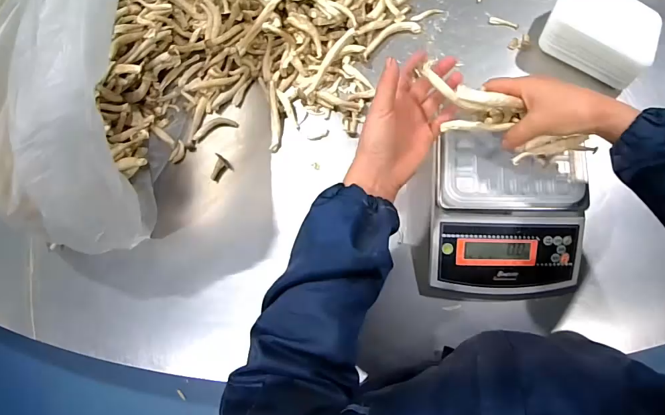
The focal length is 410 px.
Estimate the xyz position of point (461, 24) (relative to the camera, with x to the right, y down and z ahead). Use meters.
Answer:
(0.192, -0.292, 0.588)

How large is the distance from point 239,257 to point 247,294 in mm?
54

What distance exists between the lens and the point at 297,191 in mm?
584

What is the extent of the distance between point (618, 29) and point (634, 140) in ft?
0.94

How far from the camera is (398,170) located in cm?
39.3

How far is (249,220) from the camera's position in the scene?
1.981 feet

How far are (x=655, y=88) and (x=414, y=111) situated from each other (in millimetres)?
466

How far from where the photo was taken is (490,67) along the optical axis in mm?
571

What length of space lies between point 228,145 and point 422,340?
15.66 inches

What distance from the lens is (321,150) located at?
1.926ft

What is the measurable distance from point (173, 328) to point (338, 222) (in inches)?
15.73

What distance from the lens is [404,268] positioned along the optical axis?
545 mm

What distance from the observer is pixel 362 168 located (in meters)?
0.39

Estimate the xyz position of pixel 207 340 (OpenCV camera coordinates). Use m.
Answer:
(-0.202, 0.198, 0.591)

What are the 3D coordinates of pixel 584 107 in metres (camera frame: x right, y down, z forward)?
(0.223, -0.090, 0.313)

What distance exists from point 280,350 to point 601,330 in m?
0.42

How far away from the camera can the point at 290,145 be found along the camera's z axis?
0.60 meters

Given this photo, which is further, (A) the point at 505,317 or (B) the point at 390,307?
(B) the point at 390,307

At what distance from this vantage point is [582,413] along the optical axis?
0.632ft
